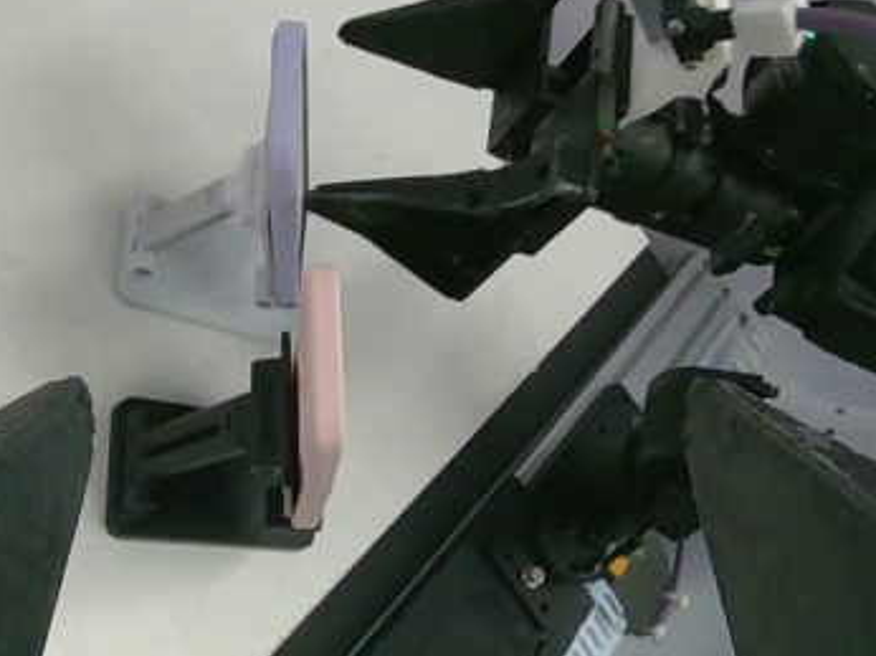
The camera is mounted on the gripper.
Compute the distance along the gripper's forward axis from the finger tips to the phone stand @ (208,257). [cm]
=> Something like 28.6 cm.
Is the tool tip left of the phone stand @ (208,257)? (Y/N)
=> N
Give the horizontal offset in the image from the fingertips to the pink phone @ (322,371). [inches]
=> 1.0 in left, roughly.
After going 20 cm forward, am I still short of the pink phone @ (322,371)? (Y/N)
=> N
